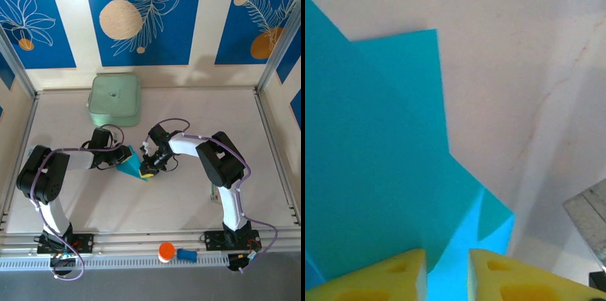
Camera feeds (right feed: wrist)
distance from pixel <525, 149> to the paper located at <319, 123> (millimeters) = 104
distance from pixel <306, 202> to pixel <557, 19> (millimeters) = 134
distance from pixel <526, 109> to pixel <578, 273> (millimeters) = 158
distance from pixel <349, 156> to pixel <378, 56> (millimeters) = 27
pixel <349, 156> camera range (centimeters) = 7.4
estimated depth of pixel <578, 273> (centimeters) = 25.0
